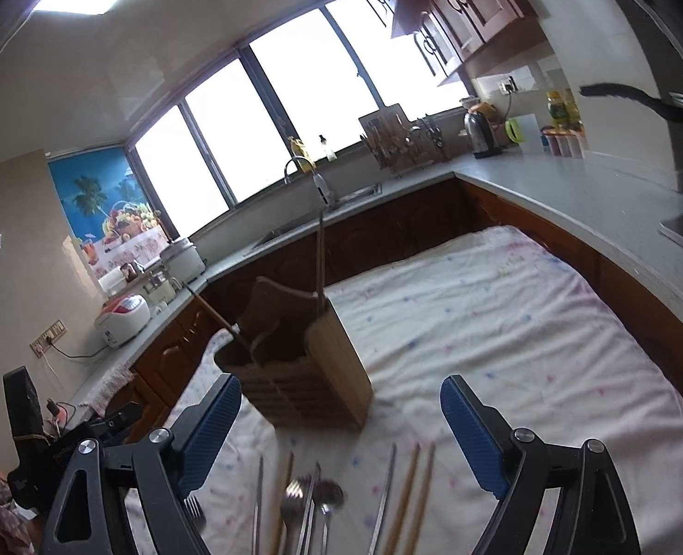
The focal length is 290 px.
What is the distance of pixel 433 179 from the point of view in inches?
46.20

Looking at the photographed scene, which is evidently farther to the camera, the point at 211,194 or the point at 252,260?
the point at 211,194

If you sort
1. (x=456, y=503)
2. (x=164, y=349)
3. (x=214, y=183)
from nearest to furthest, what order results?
(x=456, y=503)
(x=164, y=349)
(x=214, y=183)

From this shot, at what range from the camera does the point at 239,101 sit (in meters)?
1.753

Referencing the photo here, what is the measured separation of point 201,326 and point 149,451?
1.499 m

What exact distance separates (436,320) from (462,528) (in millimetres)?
300

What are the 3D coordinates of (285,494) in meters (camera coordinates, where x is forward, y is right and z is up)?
(0.243, -0.062, -0.237)

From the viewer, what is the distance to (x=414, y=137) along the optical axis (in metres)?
1.433

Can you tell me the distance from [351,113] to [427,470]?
2.010 m

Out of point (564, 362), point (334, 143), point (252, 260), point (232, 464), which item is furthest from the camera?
point (334, 143)

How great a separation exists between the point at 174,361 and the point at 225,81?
199.2 centimetres

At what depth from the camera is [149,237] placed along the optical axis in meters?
1.952

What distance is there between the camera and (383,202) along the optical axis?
1.254 m

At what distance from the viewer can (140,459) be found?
0.170ft

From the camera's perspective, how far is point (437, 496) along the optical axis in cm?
18.4

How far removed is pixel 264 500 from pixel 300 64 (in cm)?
225.4

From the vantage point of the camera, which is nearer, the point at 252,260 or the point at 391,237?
the point at 391,237

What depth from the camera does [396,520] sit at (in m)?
0.178

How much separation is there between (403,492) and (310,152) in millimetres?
1925

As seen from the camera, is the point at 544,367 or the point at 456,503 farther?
the point at 544,367

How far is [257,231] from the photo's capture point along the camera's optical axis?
6.631 feet

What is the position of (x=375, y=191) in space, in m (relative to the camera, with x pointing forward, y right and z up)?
(1.456, 0.179, 0.454)

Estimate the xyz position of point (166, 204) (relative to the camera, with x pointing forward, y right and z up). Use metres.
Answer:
(2.138, -1.545, 0.679)
